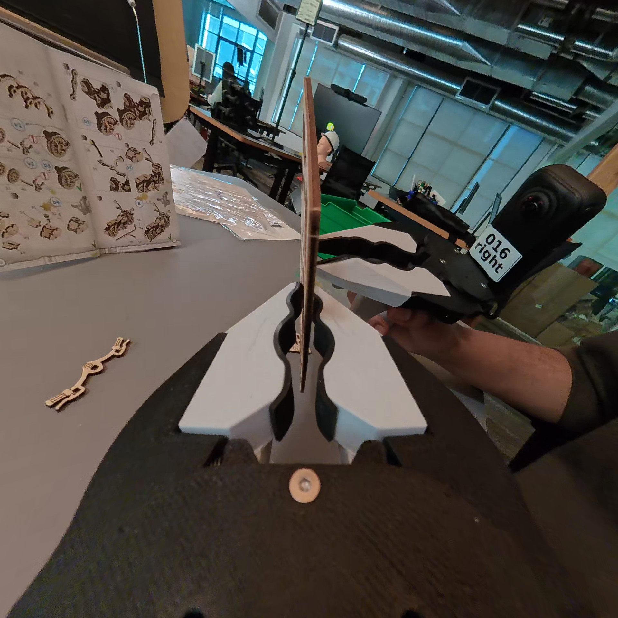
In terms of distance to the camera, which is greater: point column 181, row 348 or point column 516, row 134?
point column 516, row 134
For this image, determine the depth of point column 41, row 276. A rough figure will do. Say it as you would aloud.
twenty-one centimetres
what is distance of point column 74, row 93 to the camera
A rough figure will do. Say it as you would aloud.
twenty-two centimetres
